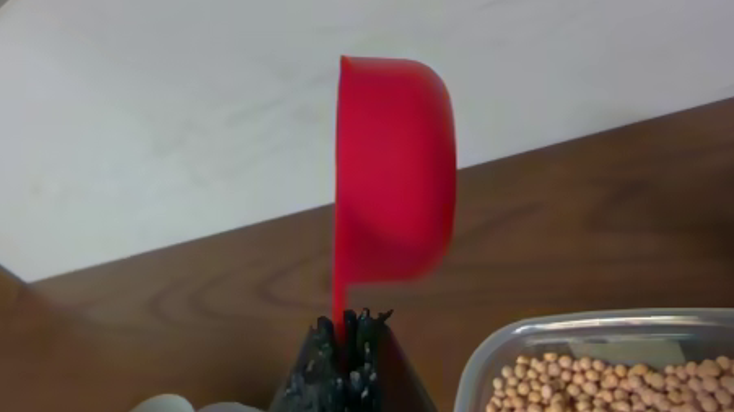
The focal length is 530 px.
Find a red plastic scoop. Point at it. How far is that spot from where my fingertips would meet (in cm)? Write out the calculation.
Where the fingertips would meet: at (332, 375), depth ≈ 9.5 cm
Red plastic scoop: at (394, 137), depth ≈ 9.7 cm
Ahead = object depth - fingertip depth = 9.7 - 9.5 = 0.2 cm
Right of the fingertips ≈ 1.1 cm
Down from the fingertips ≈ -4.3 cm
Distance = sqrt(ahead^2 + right^2 + down^2) = sqrt(0.2^2 + 1.1^2 + (-4.3)^2) = 4.4 cm
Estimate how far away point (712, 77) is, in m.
0.384
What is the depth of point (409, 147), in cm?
9.6
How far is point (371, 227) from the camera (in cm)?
9.6
